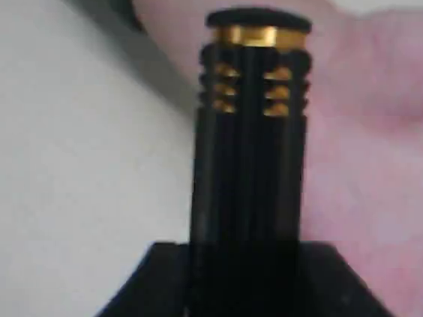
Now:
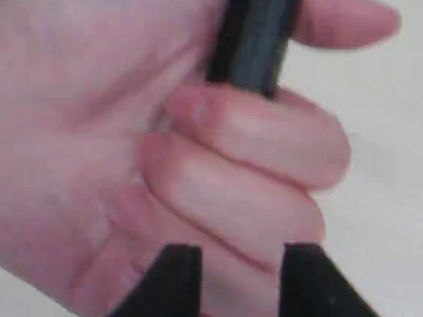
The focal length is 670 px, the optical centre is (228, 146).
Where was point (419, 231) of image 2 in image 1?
out of view
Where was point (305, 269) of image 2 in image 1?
on the gripper
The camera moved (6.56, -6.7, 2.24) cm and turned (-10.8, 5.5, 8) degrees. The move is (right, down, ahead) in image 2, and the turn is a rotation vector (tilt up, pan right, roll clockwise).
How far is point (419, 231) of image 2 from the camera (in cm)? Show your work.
In image 1: out of view, so can't triangulate
Estimated depth: about 31.0 cm
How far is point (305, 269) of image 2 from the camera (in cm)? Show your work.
In image 1: it moves with the camera, so can't triangulate
Estimated depth: about 10.4 cm
